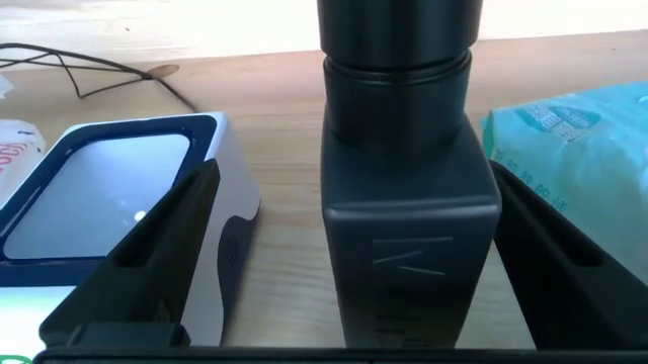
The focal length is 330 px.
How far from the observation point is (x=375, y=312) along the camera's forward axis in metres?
0.088

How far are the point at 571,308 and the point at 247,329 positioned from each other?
14.6 cm

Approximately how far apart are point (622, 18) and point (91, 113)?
0.549 metres

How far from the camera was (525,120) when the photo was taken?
15.5 cm

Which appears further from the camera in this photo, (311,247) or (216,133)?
(311,247)

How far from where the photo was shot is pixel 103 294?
0.068 meters

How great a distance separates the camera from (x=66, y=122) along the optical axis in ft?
1.145

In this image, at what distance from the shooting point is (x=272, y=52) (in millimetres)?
403

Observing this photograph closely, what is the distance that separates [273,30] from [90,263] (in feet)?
1.119

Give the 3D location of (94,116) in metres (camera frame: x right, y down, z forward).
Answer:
(-0.244, -0.071, 0.350)

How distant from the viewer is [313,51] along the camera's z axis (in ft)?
1.288

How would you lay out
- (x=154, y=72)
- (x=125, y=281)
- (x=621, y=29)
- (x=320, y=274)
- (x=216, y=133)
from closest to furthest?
1. (x=125, y=281)
2. (x=216, y=133)
3. (x=320, y=274)
4. (x=621, y=29)
5. (x=154, y=72)

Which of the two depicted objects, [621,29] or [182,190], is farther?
[621,29]

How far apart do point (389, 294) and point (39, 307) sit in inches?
4.49

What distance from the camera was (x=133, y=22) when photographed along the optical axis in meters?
0.406

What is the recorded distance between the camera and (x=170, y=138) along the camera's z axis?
0.159 meters

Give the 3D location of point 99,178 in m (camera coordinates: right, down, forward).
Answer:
(-0.105, -0.002, 0.154)
